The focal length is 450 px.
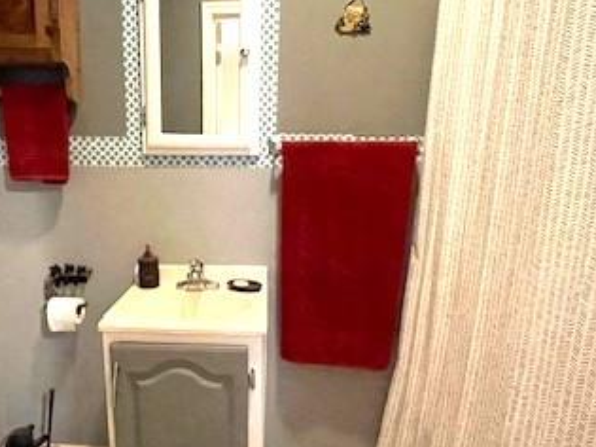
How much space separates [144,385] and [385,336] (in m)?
0.89

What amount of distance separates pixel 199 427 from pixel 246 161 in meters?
0.92

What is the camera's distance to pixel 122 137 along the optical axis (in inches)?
62.7

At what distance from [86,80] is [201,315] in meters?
0.95

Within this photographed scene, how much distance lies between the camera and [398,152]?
161 centimetres

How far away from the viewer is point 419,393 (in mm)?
1586

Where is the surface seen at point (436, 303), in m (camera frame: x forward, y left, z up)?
(1.48, -0.41, -0.26)

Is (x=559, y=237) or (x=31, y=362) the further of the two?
(x=31, y=362)

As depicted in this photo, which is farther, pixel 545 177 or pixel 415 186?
pixel 415 186

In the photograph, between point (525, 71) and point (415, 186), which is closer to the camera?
point (525, 71)

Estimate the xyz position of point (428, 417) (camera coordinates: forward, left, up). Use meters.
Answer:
(1.50, -0.40, -0.63)

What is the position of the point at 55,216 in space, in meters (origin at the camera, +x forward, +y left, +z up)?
(1.61, 0.95, 0.02)

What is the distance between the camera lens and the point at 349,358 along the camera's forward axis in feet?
5.58

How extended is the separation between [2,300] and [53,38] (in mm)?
1023

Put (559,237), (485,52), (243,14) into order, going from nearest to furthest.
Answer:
1. (559,237)
2. (485,52)
3. (243,14)

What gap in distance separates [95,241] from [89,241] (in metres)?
0.02

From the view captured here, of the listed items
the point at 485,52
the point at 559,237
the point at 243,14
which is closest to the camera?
the point at 559,237

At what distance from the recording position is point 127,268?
65.5 inches

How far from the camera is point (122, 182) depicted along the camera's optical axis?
1.61m

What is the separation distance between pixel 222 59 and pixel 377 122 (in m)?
0.60

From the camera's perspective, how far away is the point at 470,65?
4.39 feet

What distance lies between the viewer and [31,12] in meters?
1.31

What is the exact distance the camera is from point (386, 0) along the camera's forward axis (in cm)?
161
